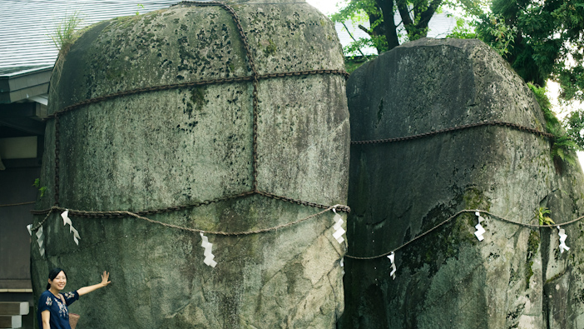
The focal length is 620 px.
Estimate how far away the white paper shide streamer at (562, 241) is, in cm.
671.1
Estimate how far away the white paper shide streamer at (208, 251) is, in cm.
507.4
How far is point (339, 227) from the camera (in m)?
5.46
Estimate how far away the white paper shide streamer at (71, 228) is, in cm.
551.6
